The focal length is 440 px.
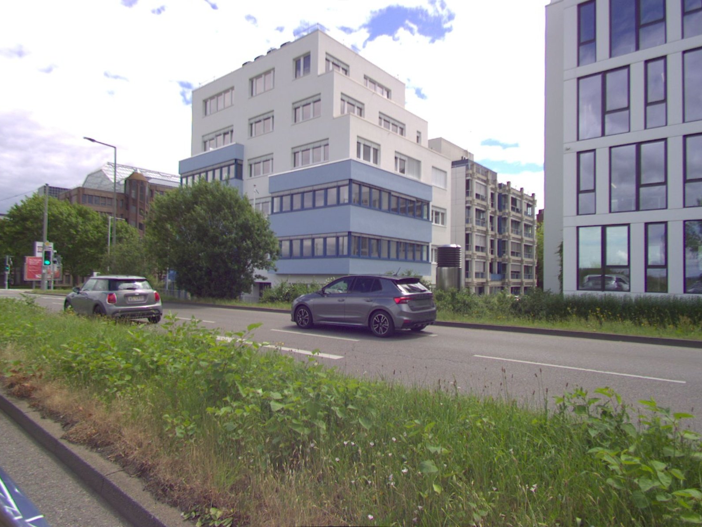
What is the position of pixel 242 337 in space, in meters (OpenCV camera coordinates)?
(-2.59, 1.71, 10.41)

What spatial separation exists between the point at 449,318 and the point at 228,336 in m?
5.12

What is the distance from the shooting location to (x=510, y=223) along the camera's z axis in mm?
68699

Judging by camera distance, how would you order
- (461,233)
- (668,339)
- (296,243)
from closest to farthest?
(668,339) < (296,243) < (461,233)

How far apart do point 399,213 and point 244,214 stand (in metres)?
16.4

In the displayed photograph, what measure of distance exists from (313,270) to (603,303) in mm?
19517

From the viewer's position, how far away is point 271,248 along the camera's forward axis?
21.4 meters

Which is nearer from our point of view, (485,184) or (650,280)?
(650,280)

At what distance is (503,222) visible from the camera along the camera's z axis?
227 ft

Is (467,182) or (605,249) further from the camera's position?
(467,182)

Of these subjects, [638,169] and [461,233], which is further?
[461,233]

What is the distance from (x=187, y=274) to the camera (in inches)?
845

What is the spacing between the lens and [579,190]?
69.0ft

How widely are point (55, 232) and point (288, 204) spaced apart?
46.7 meters

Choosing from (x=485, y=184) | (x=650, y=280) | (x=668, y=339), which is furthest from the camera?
(x=485, y=184)

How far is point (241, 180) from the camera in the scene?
40351 millimetres

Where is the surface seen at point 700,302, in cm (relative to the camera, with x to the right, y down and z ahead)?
(1354, 147, 1714)

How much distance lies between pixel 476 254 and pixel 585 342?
2038 inches

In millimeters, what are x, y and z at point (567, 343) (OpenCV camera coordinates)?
(4429, 1597, 9028)

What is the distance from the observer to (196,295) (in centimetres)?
2218

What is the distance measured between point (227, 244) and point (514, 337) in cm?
1409

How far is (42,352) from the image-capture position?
5955 millimetres

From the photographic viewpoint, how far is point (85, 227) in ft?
213
